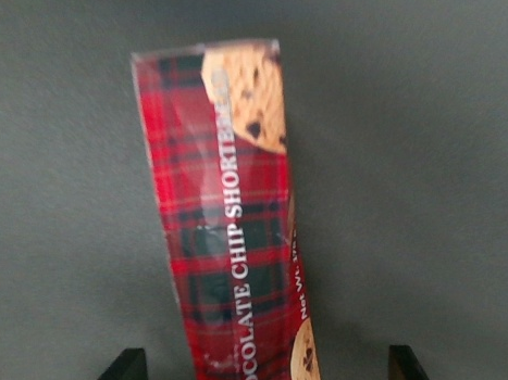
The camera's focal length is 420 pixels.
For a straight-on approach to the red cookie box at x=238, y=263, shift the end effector 0.4 cm to the left and 4.5 cm up.
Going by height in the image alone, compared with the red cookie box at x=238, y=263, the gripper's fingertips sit lower.
